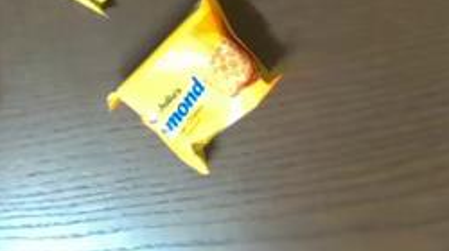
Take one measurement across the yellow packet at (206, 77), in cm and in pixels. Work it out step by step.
Real size ≈ 5.9 cm
Edge pixels: (158, 135), (238, 41)
Apparent size = √((238 - 158)² + (135 - 41)²) = 123 px
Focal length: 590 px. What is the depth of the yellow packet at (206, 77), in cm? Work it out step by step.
Depth = focal length · real size / apparent size = 590 · 5.9 / 123 = 28.3 cm
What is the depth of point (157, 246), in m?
0.31
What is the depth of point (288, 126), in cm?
30.3
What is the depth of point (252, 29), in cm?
29.7
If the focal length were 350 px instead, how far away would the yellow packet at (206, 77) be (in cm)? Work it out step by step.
Depth = focal length · real size / apparent size = 350 · 5.9 / 123 = 16.8 cm
